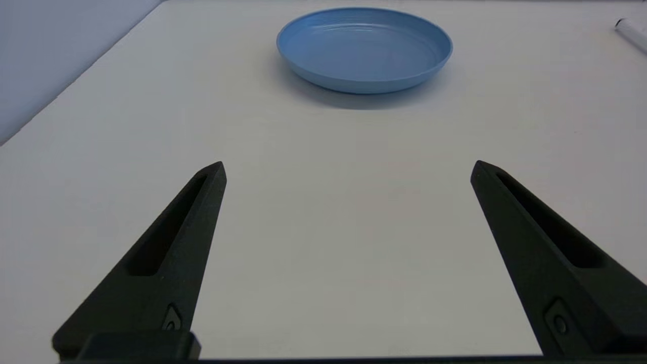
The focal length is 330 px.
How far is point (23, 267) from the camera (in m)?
0.205
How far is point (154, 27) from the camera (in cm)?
49.4
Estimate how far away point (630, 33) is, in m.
0.432
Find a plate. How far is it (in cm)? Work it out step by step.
Location: (360, 49)
Opposite edges: (279, 50), (452, 50)
Size in pixels = 452 - 279 = 173 px
Real size ≈ 19.6 cm
Depth = focal length · real size / size in pixels = 330 · 19.6 / 173 = 37.4 cm
